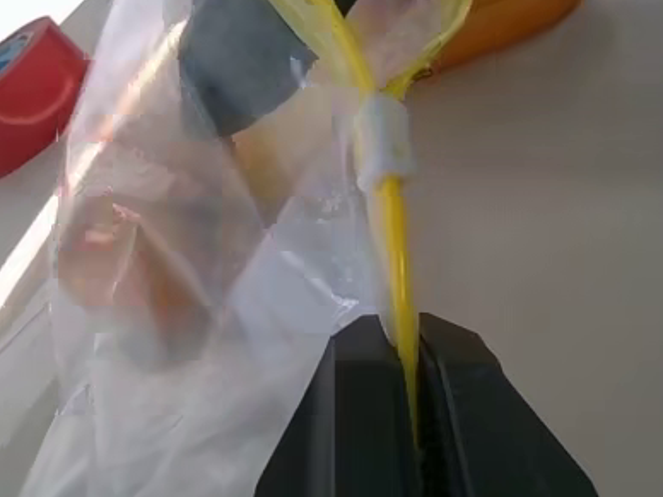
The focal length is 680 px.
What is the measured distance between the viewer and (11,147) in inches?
16.58

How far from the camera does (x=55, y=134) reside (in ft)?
1.404

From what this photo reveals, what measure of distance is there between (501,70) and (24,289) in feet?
0.725

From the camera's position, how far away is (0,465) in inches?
8.52

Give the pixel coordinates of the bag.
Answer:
(152, 380)

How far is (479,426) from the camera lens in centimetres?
6.9

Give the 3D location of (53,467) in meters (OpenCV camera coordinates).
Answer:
(-0.079, 0.063, 0.189)

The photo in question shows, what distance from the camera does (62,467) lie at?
18.4 centimetres

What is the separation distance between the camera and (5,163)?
1.396 feet

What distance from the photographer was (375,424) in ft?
0.227

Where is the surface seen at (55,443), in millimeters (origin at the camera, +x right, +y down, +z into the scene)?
(-83, 59, 199)

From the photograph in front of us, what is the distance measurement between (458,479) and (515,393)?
0.045 feet

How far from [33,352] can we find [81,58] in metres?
0.265

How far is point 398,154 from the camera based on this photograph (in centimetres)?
9.7
